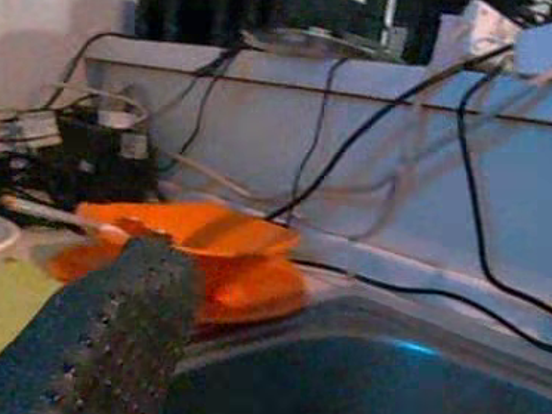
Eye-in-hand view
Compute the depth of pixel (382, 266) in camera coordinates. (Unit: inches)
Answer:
~25.0 inches
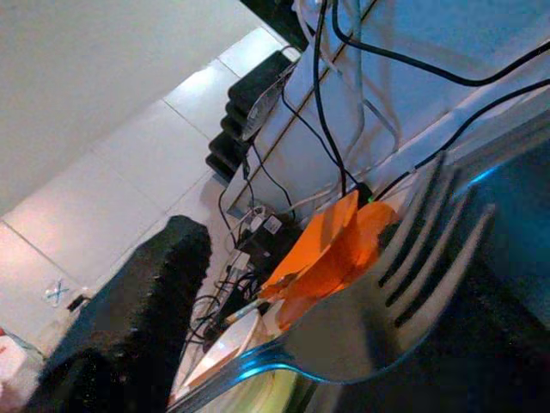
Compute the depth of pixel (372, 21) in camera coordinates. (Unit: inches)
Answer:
~15.7 inches
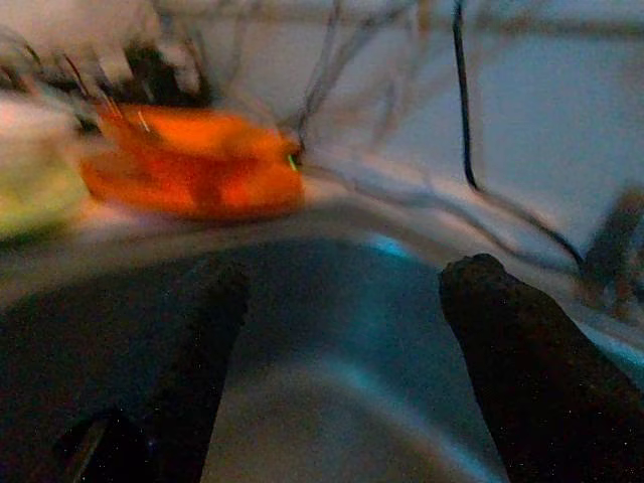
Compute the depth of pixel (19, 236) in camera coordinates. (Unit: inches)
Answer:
~10.2 inches
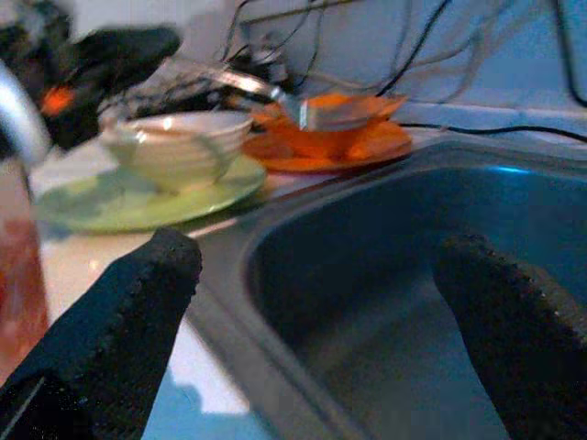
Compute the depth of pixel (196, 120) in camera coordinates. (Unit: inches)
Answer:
~17.7 inches
